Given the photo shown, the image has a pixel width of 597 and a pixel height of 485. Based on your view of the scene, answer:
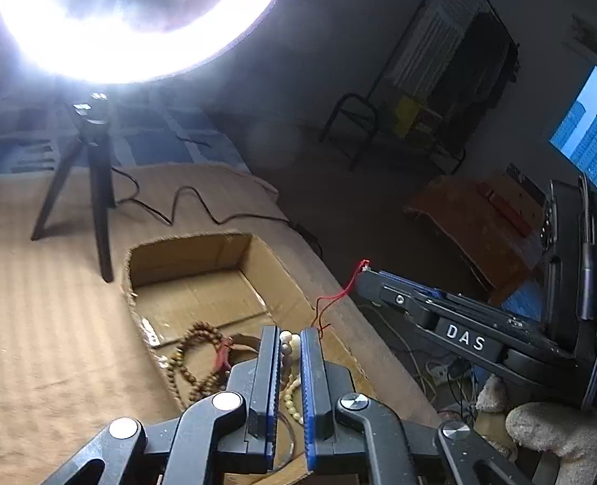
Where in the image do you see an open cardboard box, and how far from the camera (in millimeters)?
[201, 249], 374 millimeters

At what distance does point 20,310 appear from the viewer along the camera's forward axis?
248mm

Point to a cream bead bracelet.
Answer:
[292,397]

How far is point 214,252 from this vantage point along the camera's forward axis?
1.282 feet

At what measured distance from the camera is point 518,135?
2.511m

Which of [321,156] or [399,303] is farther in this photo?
[321,156]

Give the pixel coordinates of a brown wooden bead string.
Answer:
[193,359]

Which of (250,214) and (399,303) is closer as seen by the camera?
(399,303)

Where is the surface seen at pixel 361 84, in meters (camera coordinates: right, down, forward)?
(0.436, -1.090, 2.071)

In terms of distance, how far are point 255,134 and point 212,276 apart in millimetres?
1451

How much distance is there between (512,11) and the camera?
5.749ft

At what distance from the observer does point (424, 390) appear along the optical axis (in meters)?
0.840

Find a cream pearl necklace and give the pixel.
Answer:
(287, 343)

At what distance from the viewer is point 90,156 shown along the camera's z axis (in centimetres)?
28.1

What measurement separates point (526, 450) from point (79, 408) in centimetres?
34.0

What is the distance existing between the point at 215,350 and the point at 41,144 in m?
0.504

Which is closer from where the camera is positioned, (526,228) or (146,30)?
(146,30)

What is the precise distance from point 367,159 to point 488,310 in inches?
81.54

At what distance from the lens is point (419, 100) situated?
1.981 m

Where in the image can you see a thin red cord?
[349,285]

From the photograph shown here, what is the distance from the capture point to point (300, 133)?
198.1cm

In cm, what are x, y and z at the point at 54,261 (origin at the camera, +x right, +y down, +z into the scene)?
(-28.6, 2.0, 31.2)
